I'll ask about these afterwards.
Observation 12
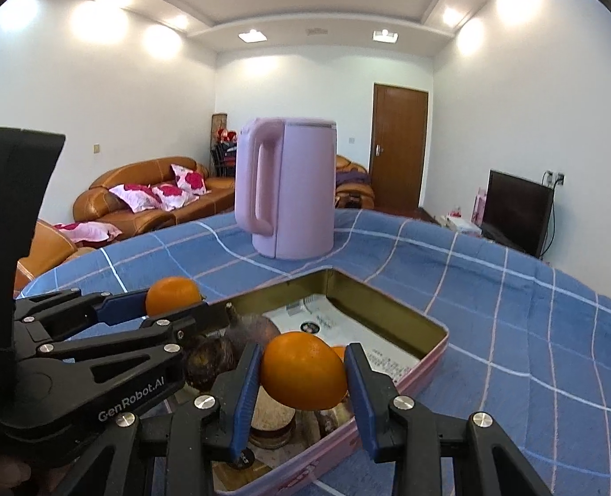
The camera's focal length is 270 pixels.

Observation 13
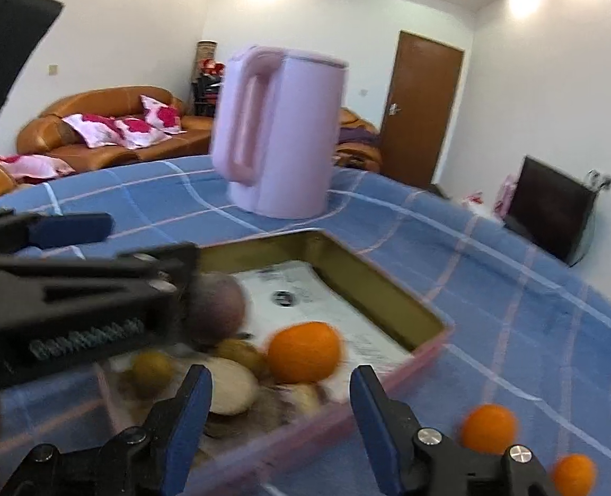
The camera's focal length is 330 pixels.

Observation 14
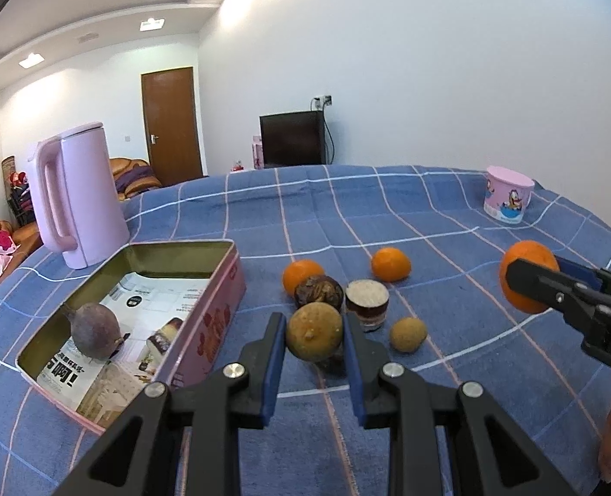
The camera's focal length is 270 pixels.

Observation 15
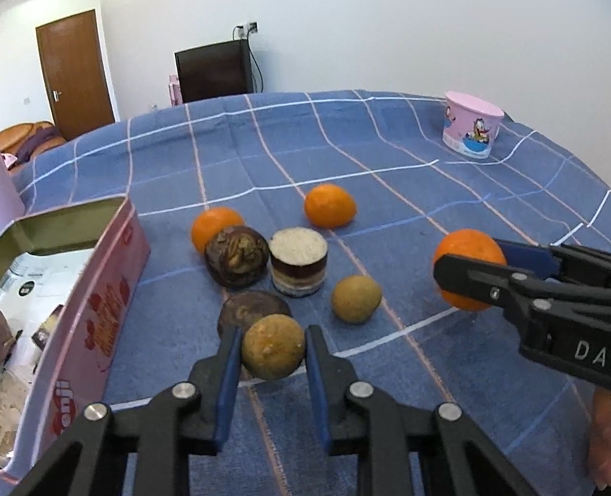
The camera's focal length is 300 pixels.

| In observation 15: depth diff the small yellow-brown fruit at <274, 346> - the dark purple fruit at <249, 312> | -0.1 feet |
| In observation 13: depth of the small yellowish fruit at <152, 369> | 0.5 feet |
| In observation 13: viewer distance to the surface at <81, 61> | 6.6 feet |
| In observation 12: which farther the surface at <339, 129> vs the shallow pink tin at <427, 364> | The surface at <339, 129> |
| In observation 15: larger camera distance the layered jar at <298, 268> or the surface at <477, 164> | The surface at <477, 164> |
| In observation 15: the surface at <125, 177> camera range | 1.0 feet |
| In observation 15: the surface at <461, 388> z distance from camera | 0.4 feet |
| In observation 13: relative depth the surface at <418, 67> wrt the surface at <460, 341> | 11.0 feet |
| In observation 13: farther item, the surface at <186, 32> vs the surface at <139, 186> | The surface at <186, 32> |
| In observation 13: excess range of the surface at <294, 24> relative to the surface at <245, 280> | 10.8 feet |
